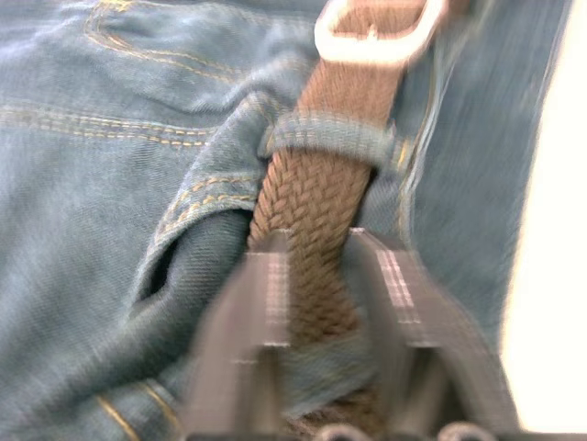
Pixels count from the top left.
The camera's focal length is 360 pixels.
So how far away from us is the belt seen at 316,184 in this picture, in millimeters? Roughly 107 mm from the viewpoint.
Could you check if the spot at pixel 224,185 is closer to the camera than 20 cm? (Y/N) Y
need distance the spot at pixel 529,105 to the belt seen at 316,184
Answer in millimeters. They're about 94 mm apart.
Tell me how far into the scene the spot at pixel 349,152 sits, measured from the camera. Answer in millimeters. 110 mm.
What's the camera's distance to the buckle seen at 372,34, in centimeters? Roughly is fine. Approximately 13 cm.
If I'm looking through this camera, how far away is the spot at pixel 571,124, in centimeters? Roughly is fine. 13 cm.
